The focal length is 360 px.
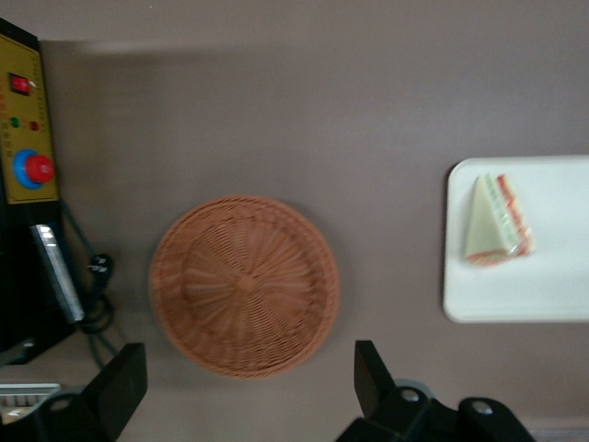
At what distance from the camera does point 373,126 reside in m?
0.567

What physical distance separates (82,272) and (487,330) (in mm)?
702

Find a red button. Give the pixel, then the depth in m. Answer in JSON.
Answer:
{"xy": [28, 170], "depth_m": 0.507}

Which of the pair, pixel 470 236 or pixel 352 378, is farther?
pixel 352 378

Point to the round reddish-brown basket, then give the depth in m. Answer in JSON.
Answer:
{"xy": [245, 284], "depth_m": 0.595}

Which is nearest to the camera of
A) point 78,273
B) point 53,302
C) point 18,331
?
point 18,331

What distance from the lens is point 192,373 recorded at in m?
0.634

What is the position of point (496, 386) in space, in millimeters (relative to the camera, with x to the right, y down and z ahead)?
(347, 279, 617)

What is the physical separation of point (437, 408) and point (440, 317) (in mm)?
549

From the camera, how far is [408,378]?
2.039ft

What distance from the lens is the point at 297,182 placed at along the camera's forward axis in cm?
58.3

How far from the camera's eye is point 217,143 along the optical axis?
1.893 feet

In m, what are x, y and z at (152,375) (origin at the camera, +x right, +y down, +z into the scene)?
(-0.260, 0.268, 0.637)

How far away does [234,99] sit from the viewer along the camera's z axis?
22.34 inches

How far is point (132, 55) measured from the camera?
565 millimetres

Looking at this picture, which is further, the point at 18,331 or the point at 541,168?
the point at 541,168

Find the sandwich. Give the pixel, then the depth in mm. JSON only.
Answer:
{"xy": [496, 222], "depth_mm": 573}

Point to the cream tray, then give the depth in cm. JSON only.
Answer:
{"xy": [551, 294], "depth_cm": 59.1}

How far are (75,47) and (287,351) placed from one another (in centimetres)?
59.5

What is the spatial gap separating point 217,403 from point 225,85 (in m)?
0.551

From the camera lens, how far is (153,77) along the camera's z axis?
0.568 metres
